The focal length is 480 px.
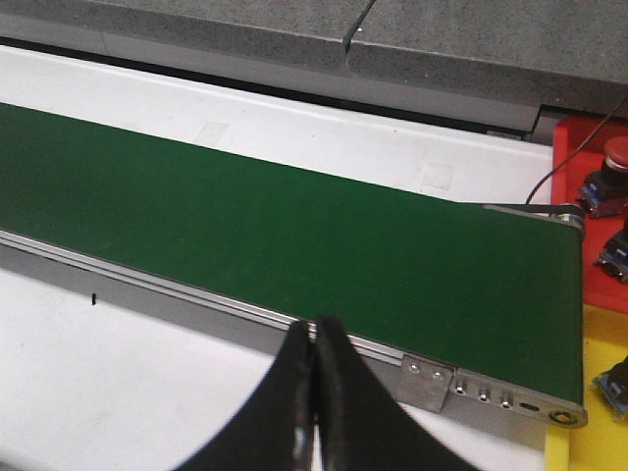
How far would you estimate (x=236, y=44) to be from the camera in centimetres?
59.7

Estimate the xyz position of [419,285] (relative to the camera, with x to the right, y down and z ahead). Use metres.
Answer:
(0.080, 0.045, 0.358)

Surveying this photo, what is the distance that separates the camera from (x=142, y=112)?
0.628 m

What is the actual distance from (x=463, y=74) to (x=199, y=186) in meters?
0.308

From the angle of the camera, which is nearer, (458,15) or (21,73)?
(458,15)

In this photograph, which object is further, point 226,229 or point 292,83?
point 292,83

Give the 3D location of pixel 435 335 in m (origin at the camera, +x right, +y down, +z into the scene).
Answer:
(0.085, 0.076, 0.331)

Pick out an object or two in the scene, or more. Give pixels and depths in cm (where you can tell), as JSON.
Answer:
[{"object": "green belt", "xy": [294, 235], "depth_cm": 39.2}, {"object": "yellow tray", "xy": [593, 392], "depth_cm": 36.9}, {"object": "red tray", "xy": [589, 148]}]

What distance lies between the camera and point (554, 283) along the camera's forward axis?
0.356 metres

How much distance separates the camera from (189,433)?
359 mm

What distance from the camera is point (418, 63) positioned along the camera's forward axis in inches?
21.04

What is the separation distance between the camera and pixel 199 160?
0.457 m

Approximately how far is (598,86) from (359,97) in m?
0.257

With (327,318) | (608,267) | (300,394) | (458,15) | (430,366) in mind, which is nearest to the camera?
(300,394)

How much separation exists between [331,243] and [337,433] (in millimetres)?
317

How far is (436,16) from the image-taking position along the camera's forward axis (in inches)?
22.65

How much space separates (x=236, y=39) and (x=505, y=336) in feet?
1.499

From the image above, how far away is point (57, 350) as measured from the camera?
0.409 metres
